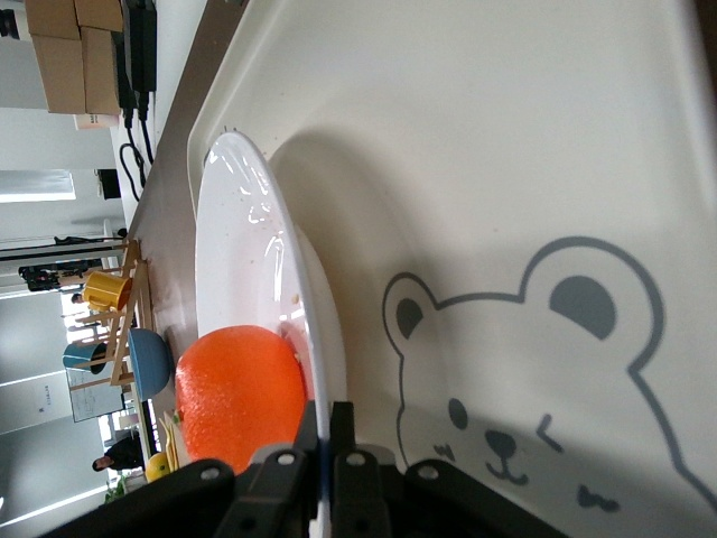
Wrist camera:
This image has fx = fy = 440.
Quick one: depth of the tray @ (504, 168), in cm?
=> 12 centimetres
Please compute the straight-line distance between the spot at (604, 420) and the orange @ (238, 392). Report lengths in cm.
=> 15 centimetres
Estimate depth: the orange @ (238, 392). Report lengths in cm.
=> 20 centimetres
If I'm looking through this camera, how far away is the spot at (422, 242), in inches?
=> 6 inches
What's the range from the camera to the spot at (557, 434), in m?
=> 0.12 metres
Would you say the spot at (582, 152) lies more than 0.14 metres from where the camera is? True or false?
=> False
